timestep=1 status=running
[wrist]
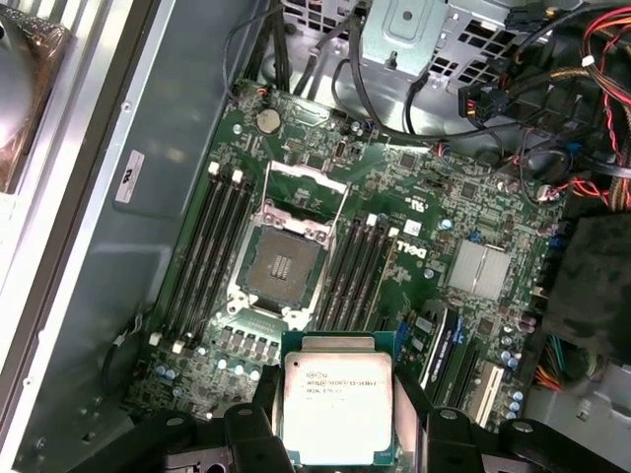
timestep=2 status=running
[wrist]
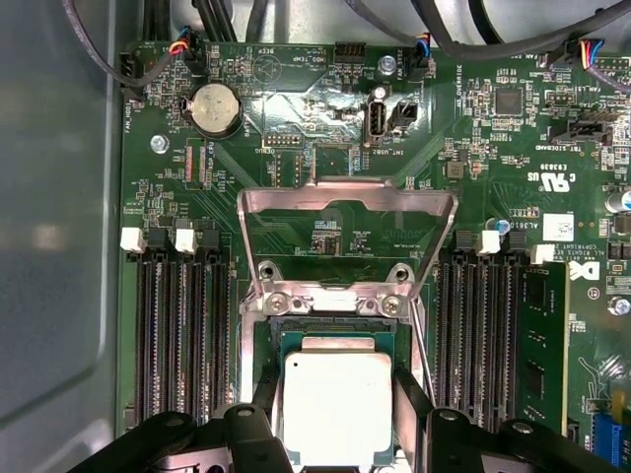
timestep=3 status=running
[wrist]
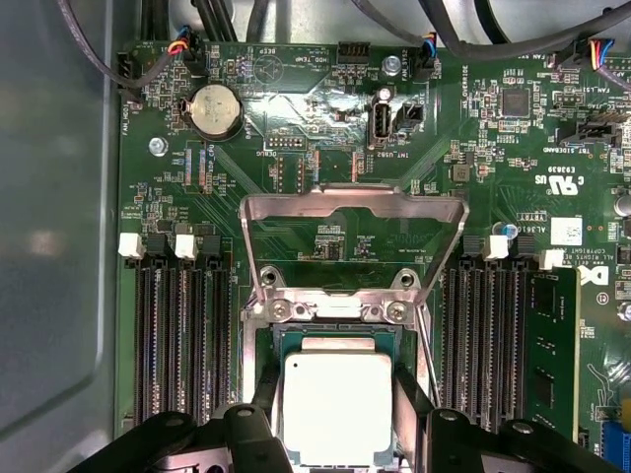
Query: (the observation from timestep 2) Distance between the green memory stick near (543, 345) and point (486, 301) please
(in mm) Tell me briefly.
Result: 26 mm
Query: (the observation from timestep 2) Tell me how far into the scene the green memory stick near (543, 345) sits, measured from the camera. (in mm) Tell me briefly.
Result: About 142 mm.
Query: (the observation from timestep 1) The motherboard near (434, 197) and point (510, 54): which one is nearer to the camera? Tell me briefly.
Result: Point (510, 54) is closer.
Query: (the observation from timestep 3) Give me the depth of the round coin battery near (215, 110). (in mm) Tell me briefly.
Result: It's roughly 154 mm from the lens.
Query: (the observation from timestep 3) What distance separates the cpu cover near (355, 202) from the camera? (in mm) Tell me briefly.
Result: Looks like 157 mm.
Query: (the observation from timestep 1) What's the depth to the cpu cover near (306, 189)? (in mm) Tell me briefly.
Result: It's 333 mm away.
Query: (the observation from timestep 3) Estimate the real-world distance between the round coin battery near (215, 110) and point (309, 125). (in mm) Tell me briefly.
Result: ~38 mm
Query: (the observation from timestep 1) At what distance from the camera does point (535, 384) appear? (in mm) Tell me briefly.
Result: Looks like 311 mm.
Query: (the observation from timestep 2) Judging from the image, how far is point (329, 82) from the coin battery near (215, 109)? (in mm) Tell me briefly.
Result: 49 mm
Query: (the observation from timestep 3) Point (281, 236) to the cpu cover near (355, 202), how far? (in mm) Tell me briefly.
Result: It's about 33 mm.
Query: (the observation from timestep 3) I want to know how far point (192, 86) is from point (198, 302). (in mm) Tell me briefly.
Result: It's about 87 mm.
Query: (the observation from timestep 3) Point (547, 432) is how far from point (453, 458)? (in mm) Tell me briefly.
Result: My estimate is 33 mm.
